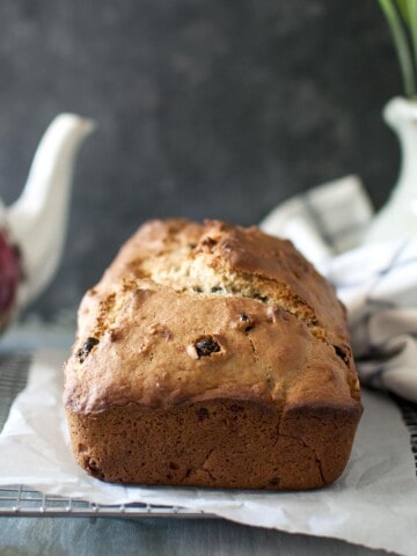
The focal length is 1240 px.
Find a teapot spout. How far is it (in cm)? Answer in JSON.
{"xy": [46, 204], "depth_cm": 68.5}
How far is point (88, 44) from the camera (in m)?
0.766
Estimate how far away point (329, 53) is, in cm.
77.0
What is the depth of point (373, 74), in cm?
77.4
